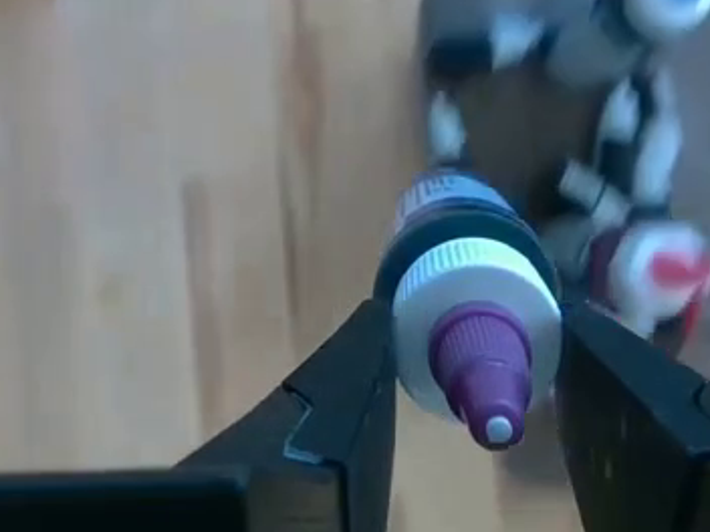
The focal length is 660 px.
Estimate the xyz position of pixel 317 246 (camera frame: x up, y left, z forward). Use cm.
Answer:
(0.9, 1.6, 30.7)

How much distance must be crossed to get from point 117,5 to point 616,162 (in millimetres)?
239

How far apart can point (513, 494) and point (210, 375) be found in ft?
0.507

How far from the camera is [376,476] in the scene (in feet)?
0.269

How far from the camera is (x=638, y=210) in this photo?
0.302 metres

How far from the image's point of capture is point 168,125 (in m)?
0.299

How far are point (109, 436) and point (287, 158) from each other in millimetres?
145

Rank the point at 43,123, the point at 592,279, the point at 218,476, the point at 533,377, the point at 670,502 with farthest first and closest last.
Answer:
the point at 43,123 → the point at 592,279 → the point at 533,377 → the point at 670,502 → the point at 218,476

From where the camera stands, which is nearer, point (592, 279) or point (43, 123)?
point (592, 279)

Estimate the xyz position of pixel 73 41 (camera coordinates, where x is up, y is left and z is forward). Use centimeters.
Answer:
(9.8, 12.2, 29.4)

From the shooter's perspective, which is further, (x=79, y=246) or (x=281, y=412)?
(x=79, y=246)

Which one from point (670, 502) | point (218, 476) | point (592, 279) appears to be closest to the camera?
point (218, 476)

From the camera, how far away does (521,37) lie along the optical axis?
29.5cm

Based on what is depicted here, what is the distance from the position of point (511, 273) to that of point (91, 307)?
9.63 inches

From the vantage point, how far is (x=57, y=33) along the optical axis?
29.4 cm

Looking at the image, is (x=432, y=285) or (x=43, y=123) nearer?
(x=432, y=285)

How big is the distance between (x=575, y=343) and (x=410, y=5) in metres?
0.251

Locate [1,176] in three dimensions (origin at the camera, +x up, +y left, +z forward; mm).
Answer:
(39, 150, 295)

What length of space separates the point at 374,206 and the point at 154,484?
0.274 m

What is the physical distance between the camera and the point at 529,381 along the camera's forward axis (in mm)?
89

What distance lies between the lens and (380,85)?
0.305 metres

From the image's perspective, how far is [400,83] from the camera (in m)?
0.305

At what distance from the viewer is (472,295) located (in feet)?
0.328
